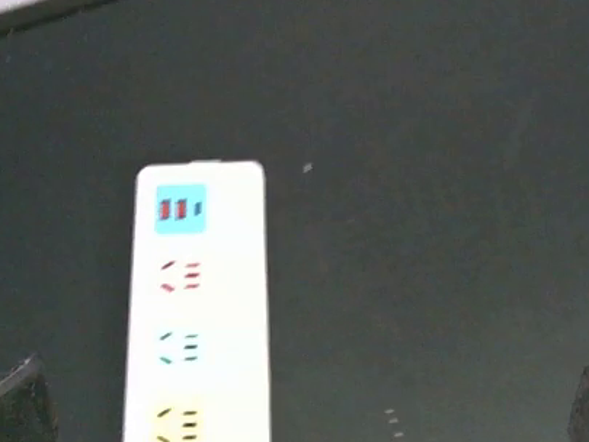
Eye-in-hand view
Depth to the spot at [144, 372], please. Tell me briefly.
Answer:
Approximately 33 centimeters.
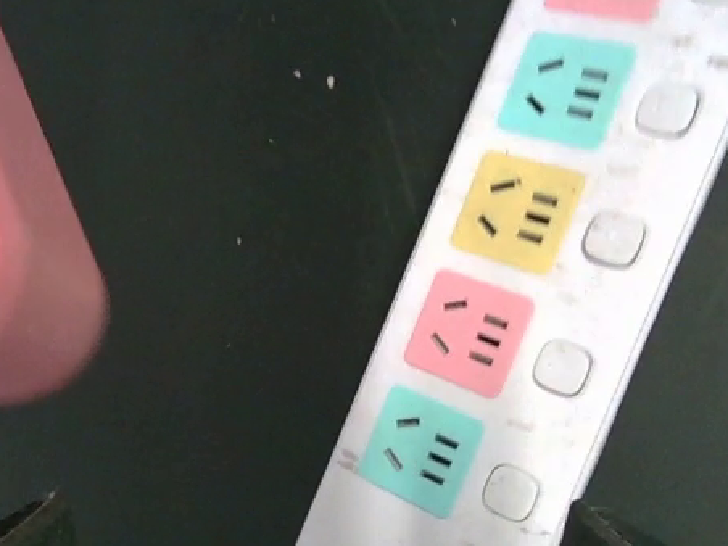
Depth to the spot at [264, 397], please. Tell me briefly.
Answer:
Approximately 26 centimeters.
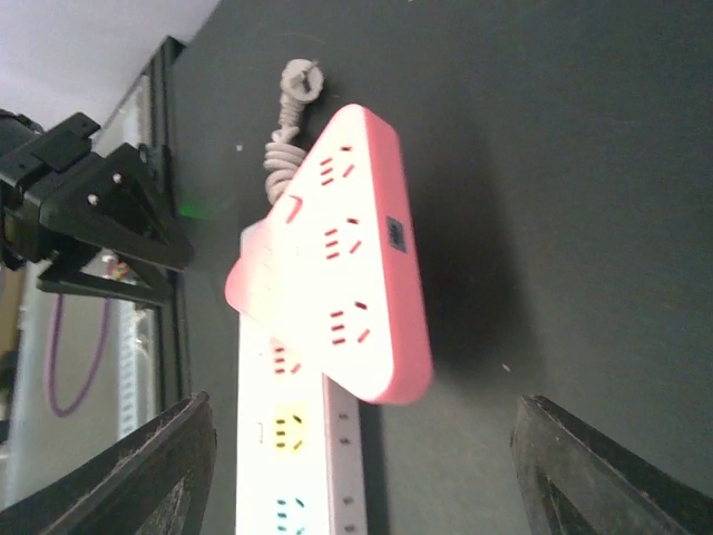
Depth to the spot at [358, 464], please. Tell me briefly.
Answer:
Approximately 24 centimeters.
